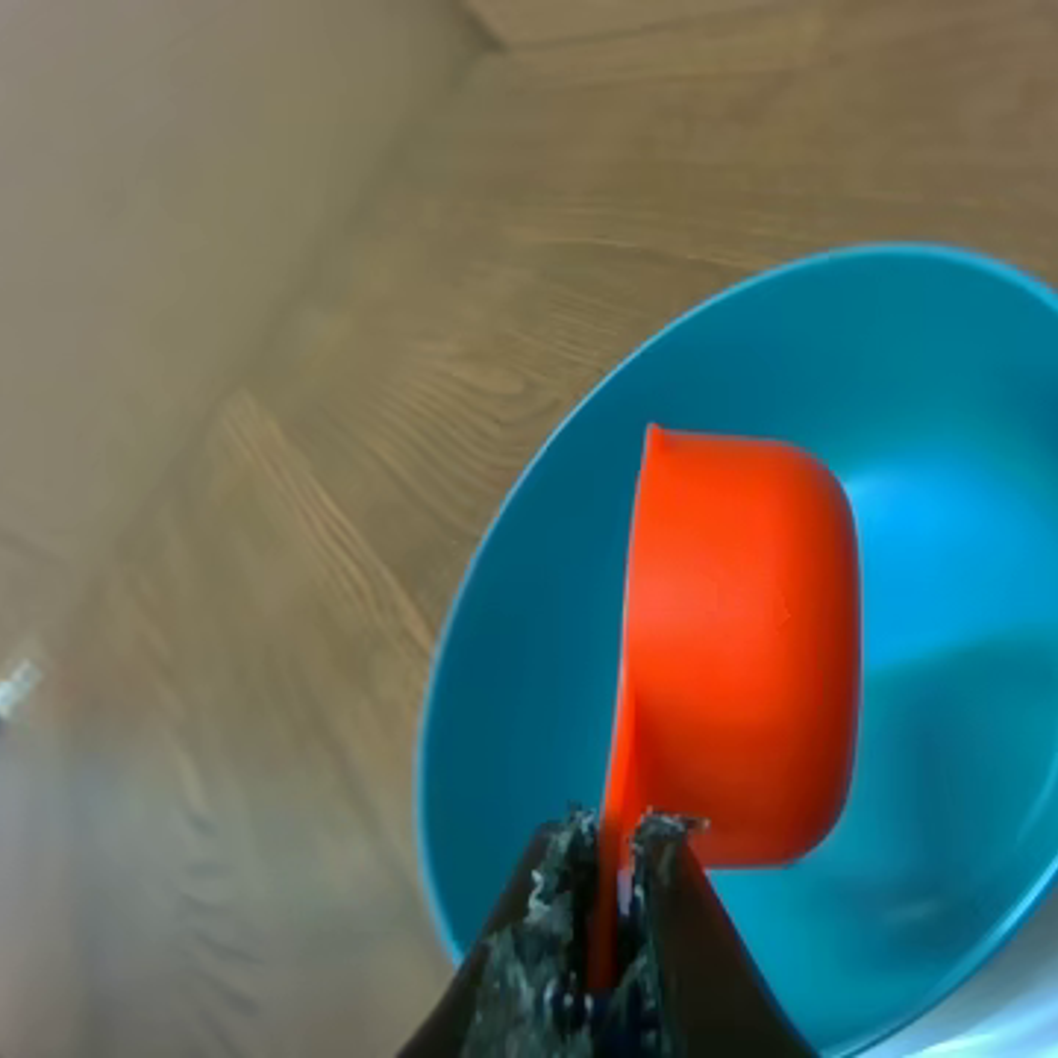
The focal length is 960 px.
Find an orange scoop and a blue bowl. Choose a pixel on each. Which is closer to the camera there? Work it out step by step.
Orange scoop: at (736, 695), depth ≈ 11.1 cm
Blue bowl: at (891, 354), depth ≈ 21.9 cm
Depths: 11.1 < 21.9
Answer: orange scoop
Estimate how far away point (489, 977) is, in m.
0.063
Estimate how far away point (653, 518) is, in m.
0.119
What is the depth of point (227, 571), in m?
0.653
